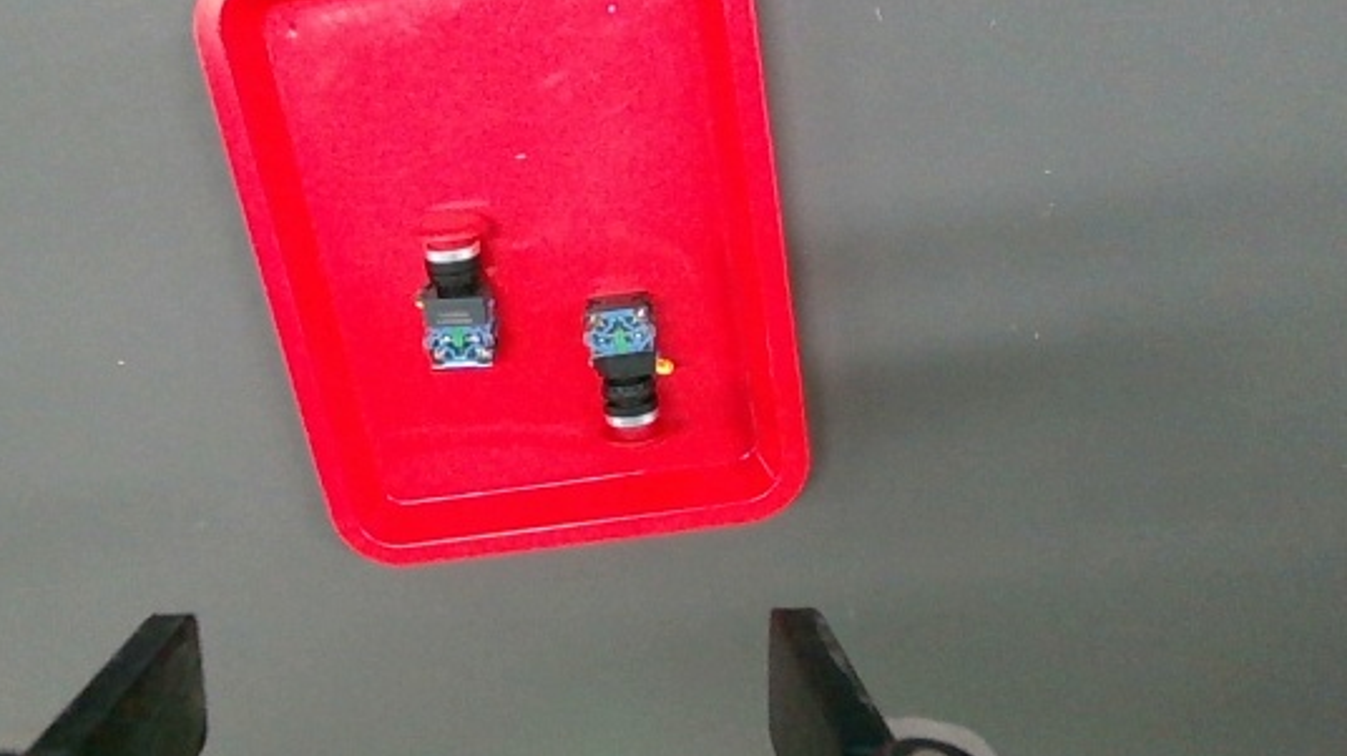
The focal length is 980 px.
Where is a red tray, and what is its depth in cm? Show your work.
Position in the image: (528, 69)
Edges: (267, 284), (773, 178)
Size in the image = √((773 - 267)² + (284 - 178)²) = 517 px
Physical size ≈ 26.3 cm
Depth = focal length · physical size / size in the image = 980 · 26.3 / 517 = 49.9 cm
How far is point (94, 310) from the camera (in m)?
0.54
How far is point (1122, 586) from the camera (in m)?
0.54
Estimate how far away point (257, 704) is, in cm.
61.3
